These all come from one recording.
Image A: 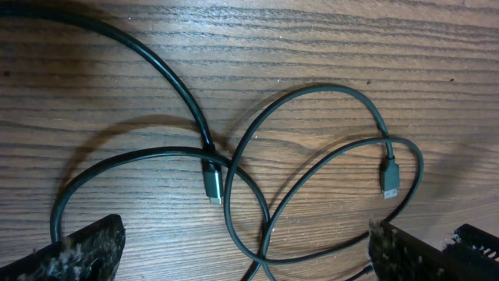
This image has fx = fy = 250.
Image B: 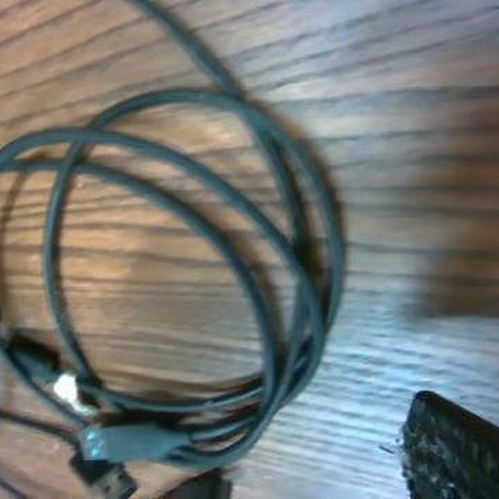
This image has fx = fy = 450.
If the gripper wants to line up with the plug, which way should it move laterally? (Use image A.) right
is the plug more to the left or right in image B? left
